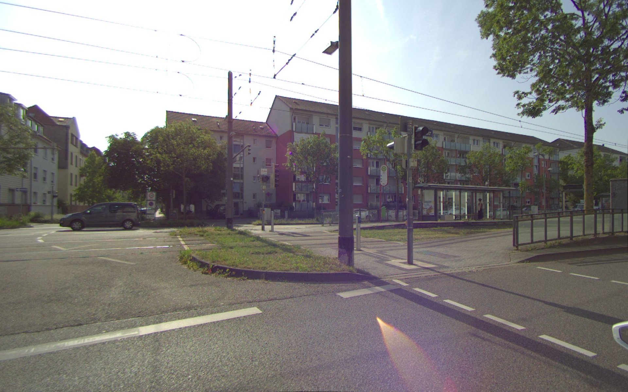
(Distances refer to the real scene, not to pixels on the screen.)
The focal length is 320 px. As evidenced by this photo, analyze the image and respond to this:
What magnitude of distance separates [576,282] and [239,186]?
46616 mm

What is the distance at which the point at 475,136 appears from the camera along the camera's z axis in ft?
201

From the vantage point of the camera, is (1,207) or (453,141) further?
(453,141)

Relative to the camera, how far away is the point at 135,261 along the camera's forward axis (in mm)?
7765

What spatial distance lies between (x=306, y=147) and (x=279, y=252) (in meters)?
22.4

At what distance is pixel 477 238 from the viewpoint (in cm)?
1133

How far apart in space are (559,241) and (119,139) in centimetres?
3894

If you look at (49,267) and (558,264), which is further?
(558,264)

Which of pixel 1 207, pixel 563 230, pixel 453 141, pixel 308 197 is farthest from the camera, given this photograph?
pixel 453 141

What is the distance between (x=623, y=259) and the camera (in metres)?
8.44

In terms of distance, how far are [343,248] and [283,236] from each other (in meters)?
7.00

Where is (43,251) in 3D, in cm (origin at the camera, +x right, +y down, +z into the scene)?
(-816, 152, 962)

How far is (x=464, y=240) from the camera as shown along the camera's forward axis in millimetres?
11051

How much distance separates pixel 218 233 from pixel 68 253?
5665mm

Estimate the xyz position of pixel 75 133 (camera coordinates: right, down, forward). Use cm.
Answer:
(-4432, -1149, 5924)

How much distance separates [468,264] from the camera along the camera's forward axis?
7637 mm

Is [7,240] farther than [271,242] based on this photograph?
Yes

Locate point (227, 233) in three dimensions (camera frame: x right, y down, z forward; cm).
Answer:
(-402, 151, 1449)

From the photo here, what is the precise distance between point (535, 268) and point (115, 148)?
1395 inches

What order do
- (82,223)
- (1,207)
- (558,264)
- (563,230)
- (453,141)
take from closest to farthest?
(558,264)
(563,230)
(82,223)
(1,207)
(453,141)

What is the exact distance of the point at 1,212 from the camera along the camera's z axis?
3136 centimetres

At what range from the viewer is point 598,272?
6933 millimetres

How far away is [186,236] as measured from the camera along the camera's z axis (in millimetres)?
13970
